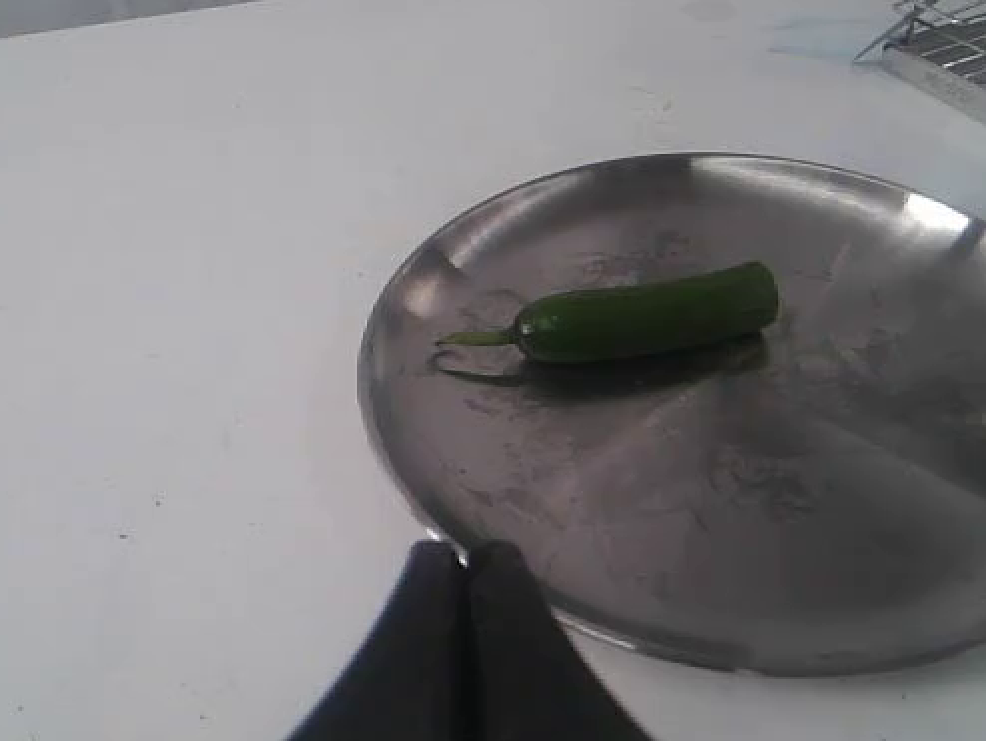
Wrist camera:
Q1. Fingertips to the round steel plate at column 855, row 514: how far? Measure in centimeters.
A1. 22.2 centimeters

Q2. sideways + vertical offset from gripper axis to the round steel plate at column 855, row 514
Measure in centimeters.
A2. right 12.2 centimeters, down 8.2 centimeters

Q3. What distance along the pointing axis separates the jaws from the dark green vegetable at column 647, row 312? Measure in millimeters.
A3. 240 millimeters

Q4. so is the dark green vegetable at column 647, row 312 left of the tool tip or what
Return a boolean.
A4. false

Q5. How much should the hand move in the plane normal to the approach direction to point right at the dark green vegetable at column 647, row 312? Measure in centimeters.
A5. right 7.0 centimeters, down 4.1 centimeters

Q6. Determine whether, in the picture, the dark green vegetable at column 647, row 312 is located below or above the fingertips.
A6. above

